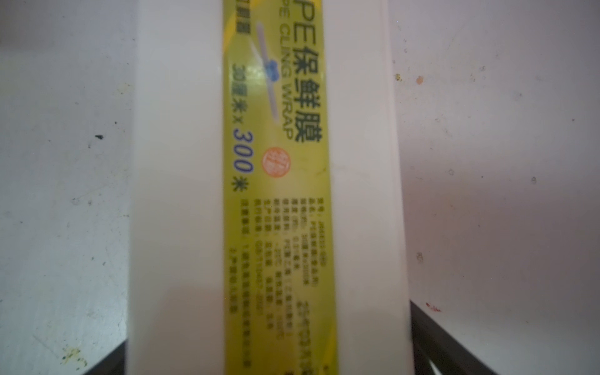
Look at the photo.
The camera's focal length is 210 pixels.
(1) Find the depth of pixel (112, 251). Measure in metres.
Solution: Its depth is about 0.140 metres.
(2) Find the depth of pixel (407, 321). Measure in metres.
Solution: Its depth is about 0.077 metres.
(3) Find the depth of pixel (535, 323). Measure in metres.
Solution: Its depth is about 0.177 metres.
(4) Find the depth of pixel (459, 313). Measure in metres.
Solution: Its depth is about 0.168 metres.
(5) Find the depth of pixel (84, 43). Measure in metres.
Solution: Its depth is about 0.152 metres.
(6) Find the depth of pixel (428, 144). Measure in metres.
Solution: Its depth is about 0.183 metres.
